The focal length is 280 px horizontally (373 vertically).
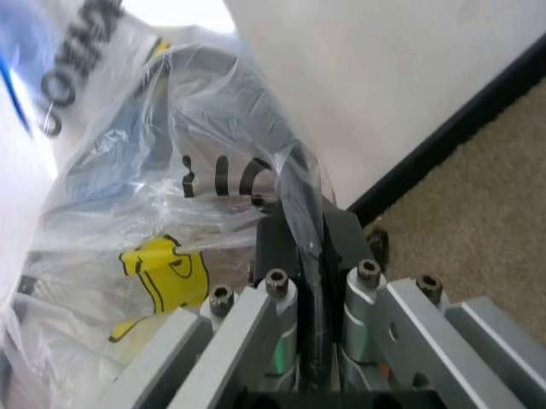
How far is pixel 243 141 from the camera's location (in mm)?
124

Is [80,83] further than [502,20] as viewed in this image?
No

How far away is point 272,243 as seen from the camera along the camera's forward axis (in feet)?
0.335

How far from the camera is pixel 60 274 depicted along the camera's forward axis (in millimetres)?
176

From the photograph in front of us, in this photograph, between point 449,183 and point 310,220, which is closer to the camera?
point 310,220

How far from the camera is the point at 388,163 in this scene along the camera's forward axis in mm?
445

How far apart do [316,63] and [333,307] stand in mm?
304

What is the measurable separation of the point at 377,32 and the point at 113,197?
0.329m

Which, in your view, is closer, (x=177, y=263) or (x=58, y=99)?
(x=177, y=263)

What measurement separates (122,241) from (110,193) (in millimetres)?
25

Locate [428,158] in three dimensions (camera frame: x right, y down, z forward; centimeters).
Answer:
(25.7, -5.9, 44.5)

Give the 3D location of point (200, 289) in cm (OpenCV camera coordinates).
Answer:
(-3.7, 3.3, 14.7)

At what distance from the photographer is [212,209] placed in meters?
0.138

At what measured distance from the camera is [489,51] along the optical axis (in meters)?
0.374

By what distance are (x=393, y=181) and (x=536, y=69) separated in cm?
21.9

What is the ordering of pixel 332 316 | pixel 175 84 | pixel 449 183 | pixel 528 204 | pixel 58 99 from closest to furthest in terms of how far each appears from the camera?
pixel 332 316 < pixel 175 84 < pixel 58 99 < pixel 528 204 < pixel 449 183

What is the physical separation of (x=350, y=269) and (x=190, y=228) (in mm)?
84

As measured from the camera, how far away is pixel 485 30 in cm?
35.9

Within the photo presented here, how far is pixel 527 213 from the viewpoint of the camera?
1.148 ft

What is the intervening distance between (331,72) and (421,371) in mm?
338

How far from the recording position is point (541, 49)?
38.0 cm

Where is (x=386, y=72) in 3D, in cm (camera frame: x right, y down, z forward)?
(15.6, -13.5, 36.9)

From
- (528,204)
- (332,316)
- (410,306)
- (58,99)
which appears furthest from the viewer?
(528,204)
